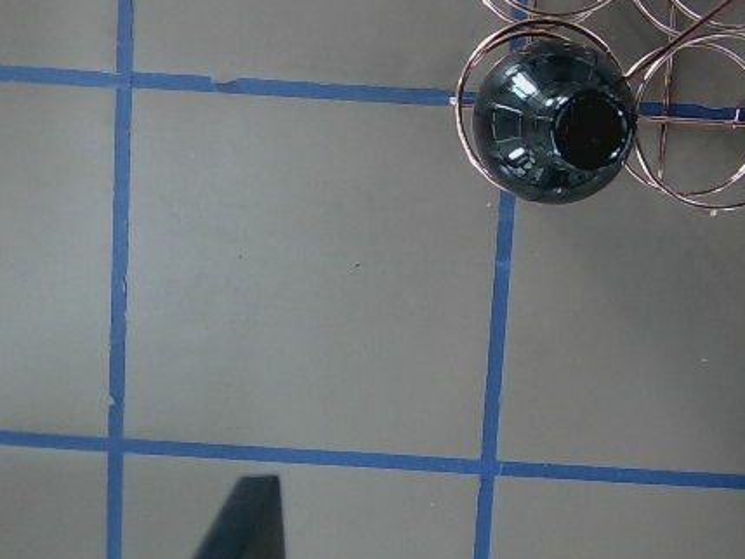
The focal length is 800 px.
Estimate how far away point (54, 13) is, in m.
0.50
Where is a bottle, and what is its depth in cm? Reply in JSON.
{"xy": [553, 105], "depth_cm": 25.9}
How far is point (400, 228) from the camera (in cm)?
51.2
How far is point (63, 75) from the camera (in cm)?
50.2
